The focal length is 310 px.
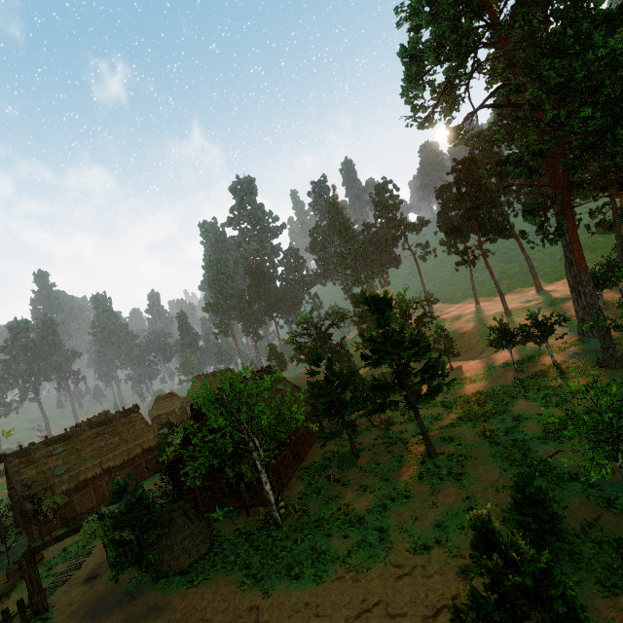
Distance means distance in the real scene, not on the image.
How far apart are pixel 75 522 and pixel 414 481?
30498 millimetres

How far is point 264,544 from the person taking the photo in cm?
1786

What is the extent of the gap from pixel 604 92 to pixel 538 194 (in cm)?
3677

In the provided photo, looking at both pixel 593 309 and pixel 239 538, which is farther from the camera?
pixel 593 309

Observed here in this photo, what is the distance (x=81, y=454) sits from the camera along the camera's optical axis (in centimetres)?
3266

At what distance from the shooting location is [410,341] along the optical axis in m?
20.1

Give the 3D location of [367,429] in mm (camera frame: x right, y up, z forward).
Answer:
(5382, -11373, 29953)

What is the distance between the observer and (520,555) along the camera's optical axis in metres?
5.30

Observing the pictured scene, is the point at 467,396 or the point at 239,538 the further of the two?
the point at 467,396

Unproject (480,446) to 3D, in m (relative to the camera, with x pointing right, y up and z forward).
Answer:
(10.50, -8.38, 19.36)

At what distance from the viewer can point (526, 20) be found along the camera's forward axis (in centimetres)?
2306

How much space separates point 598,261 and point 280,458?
66.3 metres

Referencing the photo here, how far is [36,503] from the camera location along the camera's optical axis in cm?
2736

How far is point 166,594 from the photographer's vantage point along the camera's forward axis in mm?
16609

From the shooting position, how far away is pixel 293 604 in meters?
13.6

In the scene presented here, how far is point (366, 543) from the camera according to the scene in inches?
608

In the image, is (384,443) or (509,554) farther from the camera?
(384,443)

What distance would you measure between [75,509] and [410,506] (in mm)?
32400

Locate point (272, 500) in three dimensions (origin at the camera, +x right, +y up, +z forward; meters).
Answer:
(-2.44, -11.73, 19.30)

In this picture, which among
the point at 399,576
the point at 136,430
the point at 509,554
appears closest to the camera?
the point at 509,554

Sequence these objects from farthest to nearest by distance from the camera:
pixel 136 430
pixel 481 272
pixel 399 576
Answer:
pixel 481 272 > pixel 136 430 > pixel 399 576

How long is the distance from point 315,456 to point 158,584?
44.3ft

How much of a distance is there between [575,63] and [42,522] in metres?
55.7
